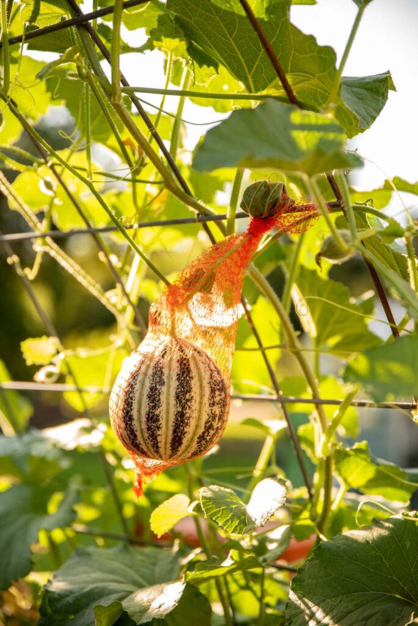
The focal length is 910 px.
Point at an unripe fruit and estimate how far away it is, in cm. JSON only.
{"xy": [168, 401], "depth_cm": 83.4}
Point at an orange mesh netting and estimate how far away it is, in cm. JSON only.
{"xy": [217, 294], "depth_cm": 92.7}
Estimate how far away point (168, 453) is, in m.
0.842
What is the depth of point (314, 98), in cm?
92.3
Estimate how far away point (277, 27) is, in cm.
85.9
